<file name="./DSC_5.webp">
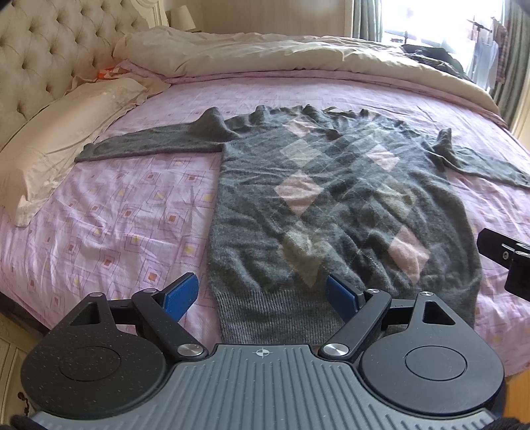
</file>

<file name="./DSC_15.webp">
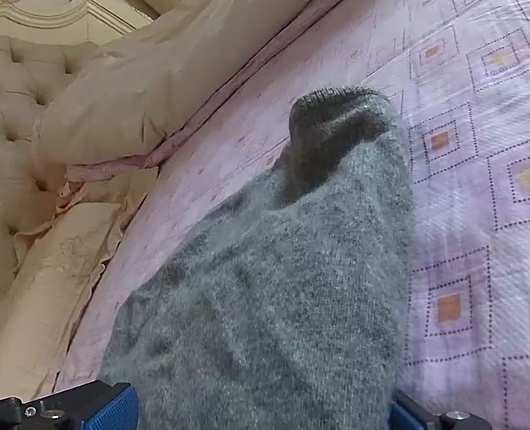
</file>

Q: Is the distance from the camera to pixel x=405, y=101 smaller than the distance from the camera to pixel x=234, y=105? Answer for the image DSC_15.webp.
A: Yes
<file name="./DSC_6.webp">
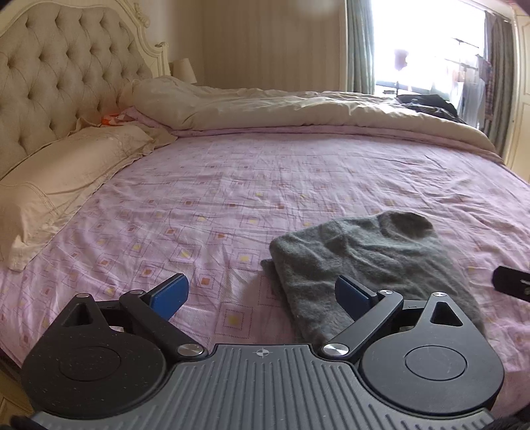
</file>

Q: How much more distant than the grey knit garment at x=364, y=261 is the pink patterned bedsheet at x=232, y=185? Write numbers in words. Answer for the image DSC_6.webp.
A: Nine inches
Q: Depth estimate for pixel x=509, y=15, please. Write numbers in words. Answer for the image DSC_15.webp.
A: Eight inches
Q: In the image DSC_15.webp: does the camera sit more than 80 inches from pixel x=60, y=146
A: No
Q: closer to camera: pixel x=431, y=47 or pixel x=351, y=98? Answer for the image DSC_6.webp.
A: Pixel x=351, y=98
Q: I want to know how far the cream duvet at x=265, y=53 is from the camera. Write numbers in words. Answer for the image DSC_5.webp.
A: Twenty-eight inches
